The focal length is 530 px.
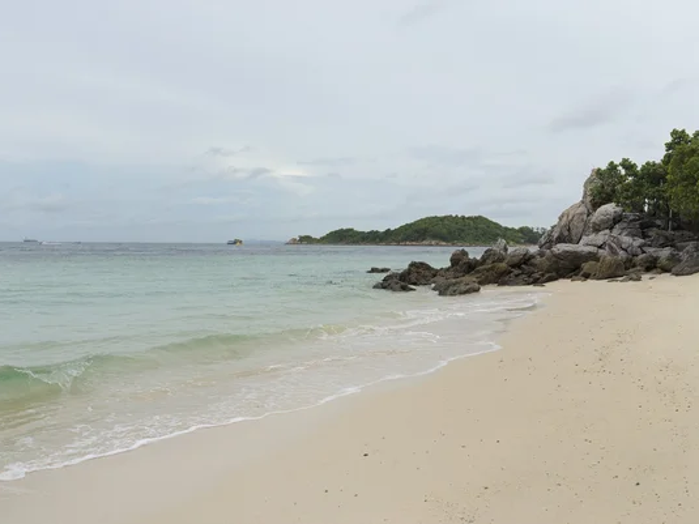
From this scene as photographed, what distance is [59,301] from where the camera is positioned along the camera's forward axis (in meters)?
22.7

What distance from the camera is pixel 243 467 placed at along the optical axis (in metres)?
5.68

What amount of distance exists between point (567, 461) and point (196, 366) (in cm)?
810

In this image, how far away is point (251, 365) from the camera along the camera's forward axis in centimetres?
1109

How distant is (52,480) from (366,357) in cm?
684

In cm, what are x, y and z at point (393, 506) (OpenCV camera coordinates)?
(38, 208, 449)

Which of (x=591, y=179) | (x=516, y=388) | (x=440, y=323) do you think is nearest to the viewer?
(x=516, y=388)

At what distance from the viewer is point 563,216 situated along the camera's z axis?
48.1 meters

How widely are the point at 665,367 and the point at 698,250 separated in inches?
982

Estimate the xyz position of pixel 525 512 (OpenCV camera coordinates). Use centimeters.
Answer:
(141, 200, 417)

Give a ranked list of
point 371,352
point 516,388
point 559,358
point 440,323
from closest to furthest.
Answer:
point 516,388, point 559,358, point 371,352, point 440,323

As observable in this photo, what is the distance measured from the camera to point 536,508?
4224 millimetres

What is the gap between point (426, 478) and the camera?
4950 millimetres

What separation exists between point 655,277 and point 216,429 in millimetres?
25214

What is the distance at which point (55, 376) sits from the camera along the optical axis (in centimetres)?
966

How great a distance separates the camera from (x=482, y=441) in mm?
5788

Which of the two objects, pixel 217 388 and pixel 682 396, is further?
pixel 217 388

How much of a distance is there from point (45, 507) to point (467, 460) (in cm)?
400

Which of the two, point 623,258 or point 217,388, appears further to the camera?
point 623,258

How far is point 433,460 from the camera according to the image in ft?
17.6

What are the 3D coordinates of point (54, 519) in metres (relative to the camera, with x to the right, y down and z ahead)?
(-2.58, 2.26, 4.70)

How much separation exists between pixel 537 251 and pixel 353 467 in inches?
1294

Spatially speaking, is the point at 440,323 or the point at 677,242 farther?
the point at 677,242
